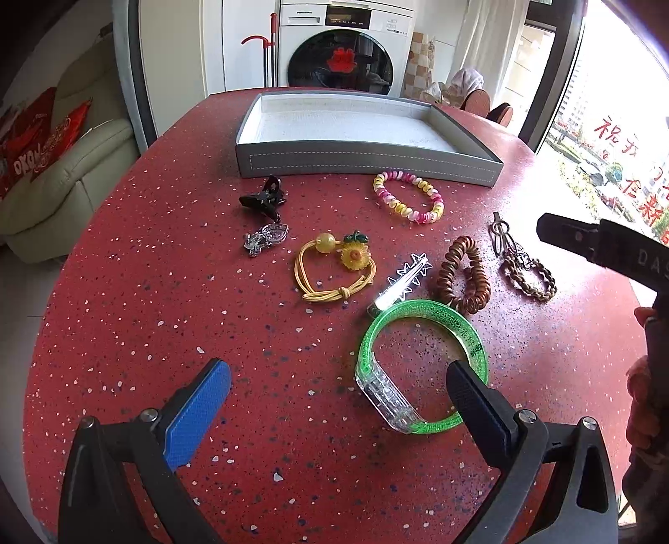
| further back: point 123,215 or point 141,293 | point 123,215 |
| range to point 394,91 (inches) | 39.3 |
| range to point 423,440 (inches) | 4.3 |
| nearer the camera, point 521,381 or point 157,255 | point 521,381 |
| d(point 148,202, point 157,255) (inches) | 3.4 |
